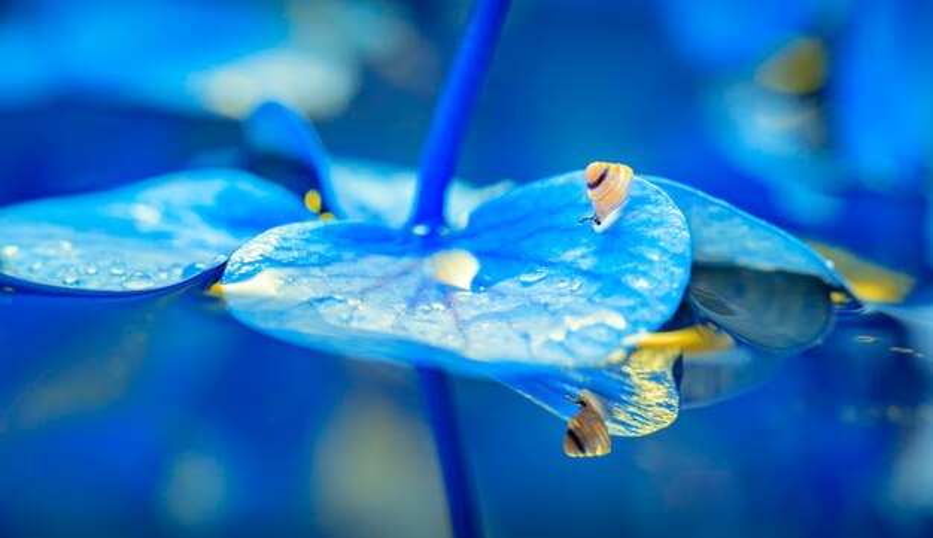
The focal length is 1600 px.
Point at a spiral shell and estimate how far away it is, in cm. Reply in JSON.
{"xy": [607, 191], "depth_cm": 28.5}
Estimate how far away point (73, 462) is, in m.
0.26
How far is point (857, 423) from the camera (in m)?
0.28
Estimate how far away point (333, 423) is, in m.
0.27
